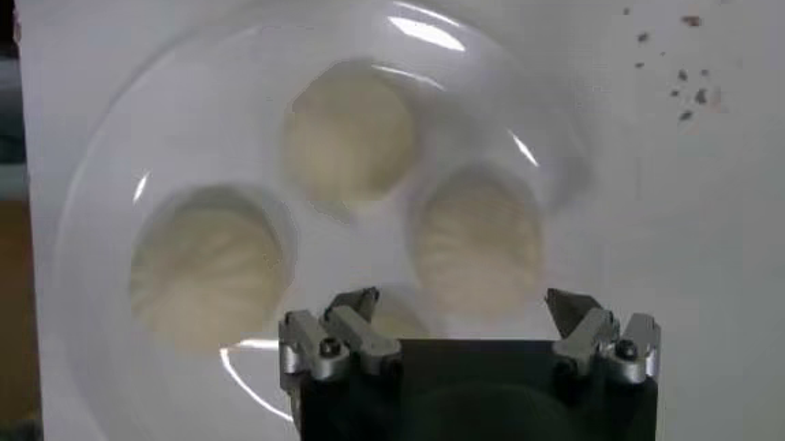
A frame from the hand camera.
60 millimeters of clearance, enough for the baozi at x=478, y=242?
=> No.
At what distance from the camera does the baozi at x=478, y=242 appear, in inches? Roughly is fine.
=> 11 inches.
